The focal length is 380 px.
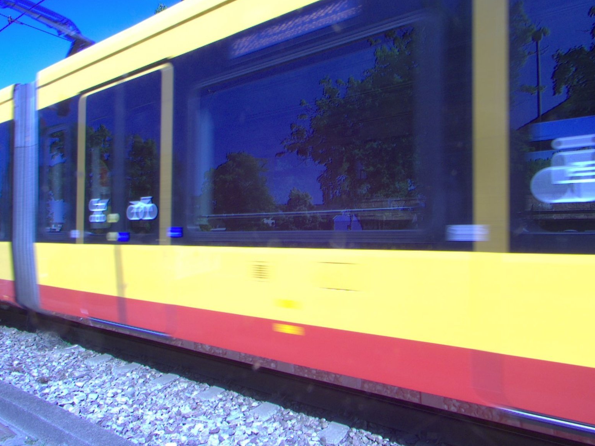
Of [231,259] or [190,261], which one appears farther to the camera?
[190,261]

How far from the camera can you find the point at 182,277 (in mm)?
3255

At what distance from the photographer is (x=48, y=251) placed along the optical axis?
4631 mm

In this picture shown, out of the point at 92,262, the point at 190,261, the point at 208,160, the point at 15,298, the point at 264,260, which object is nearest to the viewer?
the point at 264,260

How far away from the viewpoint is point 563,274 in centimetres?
171

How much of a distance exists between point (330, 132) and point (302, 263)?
85 centimetres

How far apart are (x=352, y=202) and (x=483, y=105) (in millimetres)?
862

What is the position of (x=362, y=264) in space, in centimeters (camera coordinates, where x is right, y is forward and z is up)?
(40, 229, -25)

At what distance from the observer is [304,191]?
252 cm

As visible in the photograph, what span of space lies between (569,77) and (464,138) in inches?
20.4

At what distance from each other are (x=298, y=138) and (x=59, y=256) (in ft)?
10.9

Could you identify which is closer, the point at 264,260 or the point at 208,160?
the point at 264,260

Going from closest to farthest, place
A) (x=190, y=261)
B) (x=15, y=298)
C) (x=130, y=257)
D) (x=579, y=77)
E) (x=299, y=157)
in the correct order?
(x=579, y=77) < (x=299, y=157) < (x=190, y=261) < (x=130, y=257) < (x=15, y=298)

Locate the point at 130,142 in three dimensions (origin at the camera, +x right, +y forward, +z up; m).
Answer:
(-1.71, 3.98, 0.79)

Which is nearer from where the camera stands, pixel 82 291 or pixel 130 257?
pixel 130 257

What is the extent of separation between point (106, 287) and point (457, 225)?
138 inches

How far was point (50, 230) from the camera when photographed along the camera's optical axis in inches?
179

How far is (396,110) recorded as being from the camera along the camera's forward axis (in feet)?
7.05

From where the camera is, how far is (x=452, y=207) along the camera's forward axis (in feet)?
6.56

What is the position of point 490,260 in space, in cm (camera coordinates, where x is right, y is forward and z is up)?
(100, 190, -18)

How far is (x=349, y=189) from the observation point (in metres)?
2.32

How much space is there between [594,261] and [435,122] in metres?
1.00

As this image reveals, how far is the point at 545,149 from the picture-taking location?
12.7ft
